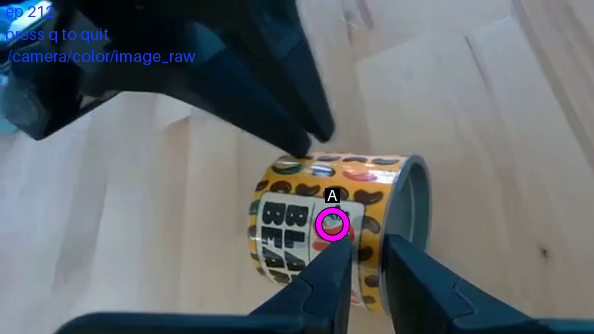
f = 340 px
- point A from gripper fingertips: 0.6 inches.
